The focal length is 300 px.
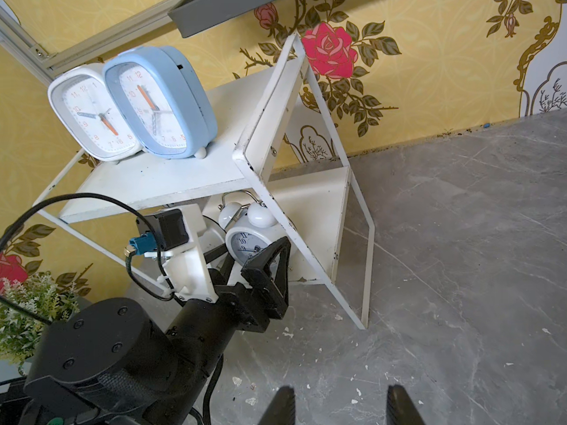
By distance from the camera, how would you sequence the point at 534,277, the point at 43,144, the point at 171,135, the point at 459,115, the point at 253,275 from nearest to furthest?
the point at 253,275 < the point at 171,135 < the point at 534,277 < the point at 459,115 < the point at 43,144

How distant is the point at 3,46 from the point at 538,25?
110.2 cm

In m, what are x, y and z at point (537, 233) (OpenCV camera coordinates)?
(0.420, 0.031, 0.428)

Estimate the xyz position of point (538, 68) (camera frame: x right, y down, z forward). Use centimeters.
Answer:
(48.3, -25.6, 50.6)

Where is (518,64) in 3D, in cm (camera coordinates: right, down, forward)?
(44.7, -26.4, 51.5)

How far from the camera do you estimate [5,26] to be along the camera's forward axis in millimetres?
806

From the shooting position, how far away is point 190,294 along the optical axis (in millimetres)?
285

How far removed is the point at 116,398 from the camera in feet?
0.68

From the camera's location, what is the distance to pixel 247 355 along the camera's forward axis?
1.797 feet

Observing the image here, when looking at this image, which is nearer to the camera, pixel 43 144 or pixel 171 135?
pixel 171 135

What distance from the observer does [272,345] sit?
21.10 inches

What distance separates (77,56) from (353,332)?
86.8 centimetres

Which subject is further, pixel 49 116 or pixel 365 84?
pixel 49 116

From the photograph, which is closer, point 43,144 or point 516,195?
point 516,195

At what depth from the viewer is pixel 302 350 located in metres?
0.50

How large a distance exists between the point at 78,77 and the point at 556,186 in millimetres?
712

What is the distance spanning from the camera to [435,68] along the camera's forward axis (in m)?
0.58

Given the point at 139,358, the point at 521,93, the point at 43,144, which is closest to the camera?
the point at 139,358

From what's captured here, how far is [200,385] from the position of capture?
0.818 feet

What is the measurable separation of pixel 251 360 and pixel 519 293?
17.94 inches

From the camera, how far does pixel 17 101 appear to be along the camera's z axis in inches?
31.89

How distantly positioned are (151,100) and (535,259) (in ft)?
1.80

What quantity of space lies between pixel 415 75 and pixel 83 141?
1.930 ft
